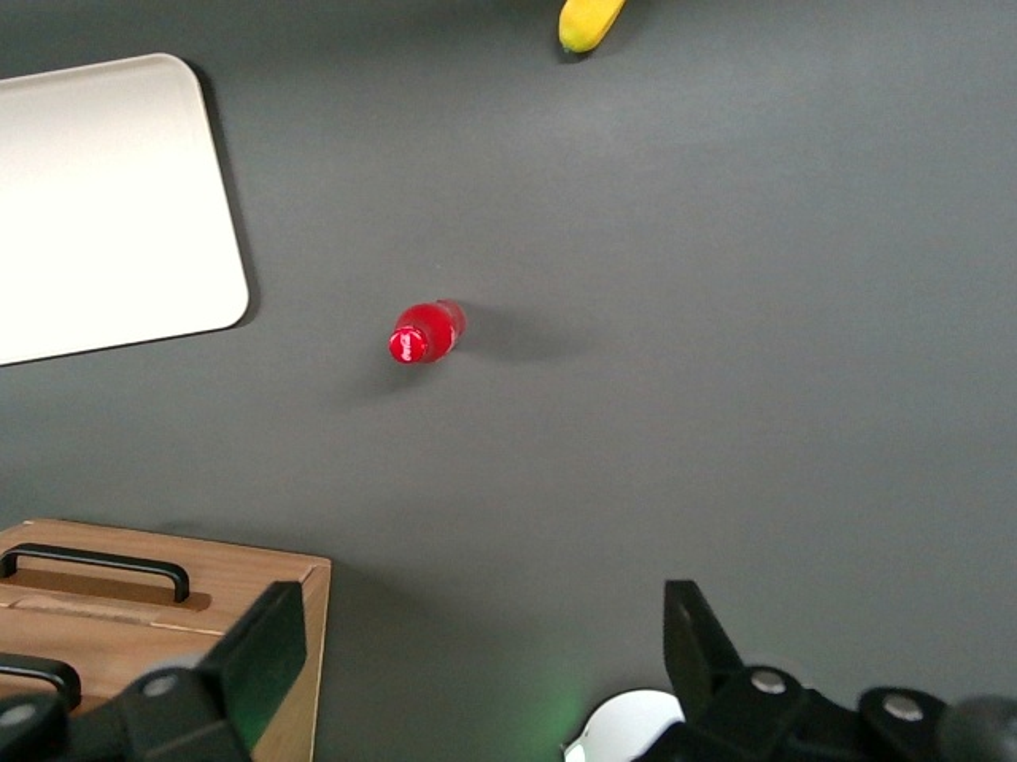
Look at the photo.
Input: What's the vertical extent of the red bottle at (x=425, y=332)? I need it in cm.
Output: about 16.8 cm
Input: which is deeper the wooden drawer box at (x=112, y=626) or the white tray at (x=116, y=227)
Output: the white tray
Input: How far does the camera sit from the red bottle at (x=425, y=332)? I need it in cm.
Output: about 48.1 cm
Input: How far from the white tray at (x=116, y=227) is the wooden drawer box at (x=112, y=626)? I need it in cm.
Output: about 38.1 cm
